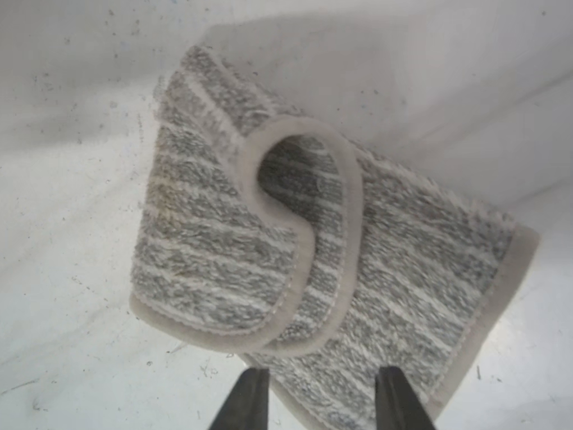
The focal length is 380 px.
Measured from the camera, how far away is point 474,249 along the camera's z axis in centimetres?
14.0

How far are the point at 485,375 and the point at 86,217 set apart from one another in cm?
20.7

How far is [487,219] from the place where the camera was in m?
0.138

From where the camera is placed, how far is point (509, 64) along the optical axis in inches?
4.98

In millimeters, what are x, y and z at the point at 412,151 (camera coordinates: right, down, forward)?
(51, -24, 146)

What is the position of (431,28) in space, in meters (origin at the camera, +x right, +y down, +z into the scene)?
(0.056, -0.067, 0.134)

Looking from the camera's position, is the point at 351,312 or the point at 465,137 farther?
the point at 351,312

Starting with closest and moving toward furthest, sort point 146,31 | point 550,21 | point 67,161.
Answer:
point 550,21 → point 146,31 → point 67,161

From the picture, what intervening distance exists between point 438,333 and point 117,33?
0.195 metres

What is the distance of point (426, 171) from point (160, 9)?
5.53 inches

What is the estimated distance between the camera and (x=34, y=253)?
23.6 centimetres

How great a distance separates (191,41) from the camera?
0.568ft

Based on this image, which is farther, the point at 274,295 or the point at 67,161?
the point at 67,161

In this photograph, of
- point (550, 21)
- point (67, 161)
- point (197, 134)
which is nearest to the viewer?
point (550, 21)

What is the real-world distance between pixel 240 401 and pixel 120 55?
16.8cm

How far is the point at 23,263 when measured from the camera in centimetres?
24.0

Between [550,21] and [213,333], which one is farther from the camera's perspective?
[213,333]

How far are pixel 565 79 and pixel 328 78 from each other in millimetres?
88

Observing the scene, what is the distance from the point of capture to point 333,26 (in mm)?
147

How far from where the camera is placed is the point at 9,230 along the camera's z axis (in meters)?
0.241

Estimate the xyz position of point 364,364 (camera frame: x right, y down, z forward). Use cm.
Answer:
(3.4, 5.8, 16.4)

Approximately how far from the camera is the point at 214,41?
0.554 ft

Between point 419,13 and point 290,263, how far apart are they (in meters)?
0.104
